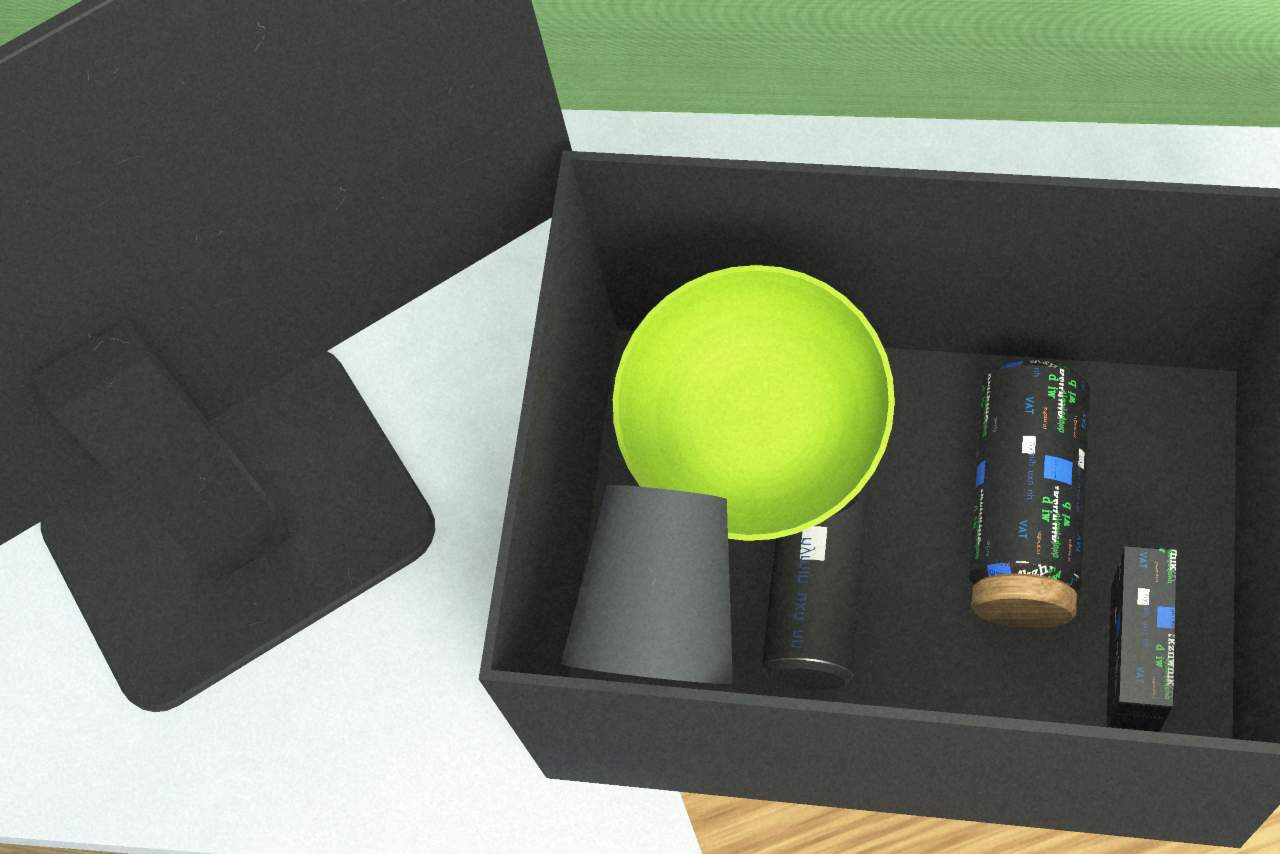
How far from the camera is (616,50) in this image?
1582 mm

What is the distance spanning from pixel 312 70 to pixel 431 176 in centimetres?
13.7

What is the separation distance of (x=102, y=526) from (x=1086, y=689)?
620mm

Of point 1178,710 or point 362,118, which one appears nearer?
point 362,118

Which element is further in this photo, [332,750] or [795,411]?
[332,750]

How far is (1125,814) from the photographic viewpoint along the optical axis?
3.489ft

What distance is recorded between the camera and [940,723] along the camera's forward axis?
0.933 metres

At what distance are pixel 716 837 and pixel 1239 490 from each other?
0.373 m

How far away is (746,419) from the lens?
1.083m

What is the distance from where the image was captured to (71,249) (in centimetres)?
92.9

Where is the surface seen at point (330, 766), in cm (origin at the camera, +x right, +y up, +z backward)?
(-18.7, -20.5, -118.4)

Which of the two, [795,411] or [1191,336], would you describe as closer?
[795,411]

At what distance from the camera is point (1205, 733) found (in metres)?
1.131

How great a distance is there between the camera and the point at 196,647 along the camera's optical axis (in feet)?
3.976

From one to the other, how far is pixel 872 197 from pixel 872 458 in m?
0.148

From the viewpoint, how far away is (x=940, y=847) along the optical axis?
1.125m

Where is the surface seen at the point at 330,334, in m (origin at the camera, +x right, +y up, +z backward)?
(-0.176, 0.053, -1.118)
